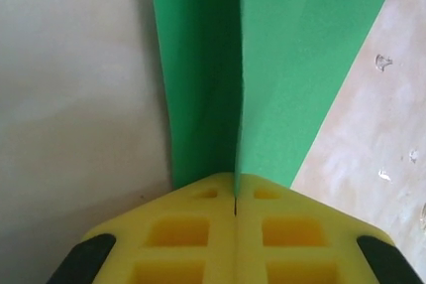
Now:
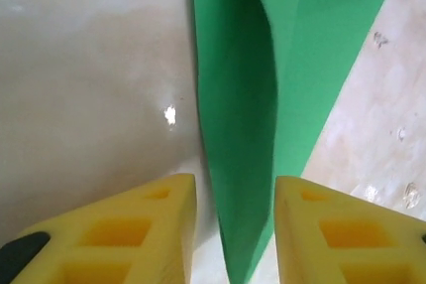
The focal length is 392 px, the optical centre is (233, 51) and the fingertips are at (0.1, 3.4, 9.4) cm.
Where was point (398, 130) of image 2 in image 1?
[410, 153]
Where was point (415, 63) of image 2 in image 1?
[425, 76]
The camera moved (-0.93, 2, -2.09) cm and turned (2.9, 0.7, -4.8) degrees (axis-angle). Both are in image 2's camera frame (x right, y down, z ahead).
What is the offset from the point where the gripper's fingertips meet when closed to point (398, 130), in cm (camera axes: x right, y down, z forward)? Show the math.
Match in image 1: (410, 153)
Lens distortion: small
Corrected for the turn = (410, 153) rotated by (-2.9, -0.7, 4.8) degrees = (397, 188)
Disparity in y = 188 - 130 = 58 px
Pixels from centre = 188 - 51 = 137 px
Depth = (focal length × move down - pixels from centre × move ahead) / disparity = (392 × 2 - 137 × (-2.09)) / 58 = (784 - (-286.33)) / 58 = 1070.33 / 58 = 18.5 cm
Right of the camera = (x - centre x) × depth / focal length = (398 - 233) × 18.5 / 392 = 7.8 cm
Down from the camera = (y - centre y) × depth / focal length = (130 - 51) × 18.5 / 392 = 3.7 cm
Offset = (right, down, depth) - fingertips = (7.8, 3.7, 18.5) - (0.1, 3.4, 9.4) = (7.7, 0.3, 9.1) cm
Between the fingers? no
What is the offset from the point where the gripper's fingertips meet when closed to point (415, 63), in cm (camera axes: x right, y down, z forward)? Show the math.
Match in image 1: (425, 76)
Lens distortion: small
Corrected for the turn = (425, 76) rotated by (-2.9, -0.7, 4.8) degrees = (417, 112)
Disparity in y = 112 - 63 = 49 px
Pixels from centre = 112 - 51 = 61 px
Depth = (focal length × move down - pixels from centre × move ahead) / disparity = (392 × 2 - 61 × (-2.09)) / 49 = (784 - (-127.49)) / 49 = 911.49 / 49 = 18.6 cm
Right of the camera = (x - centre x) × depth / focal length = (415 - 233) × 18.6 / 392 = 8.6 cm
Down from the camera = (y - centre y) × depth / focal length = (63 - 51) × 18.6 / 392 = 0.6 cm
Offset = (right, down, depth) - fingertips = (8.6, 0.6, 18.6) - (0.1, 3.4, 9.4) = (8.5, -2.8, 9.2) cm
Between the fingers? no
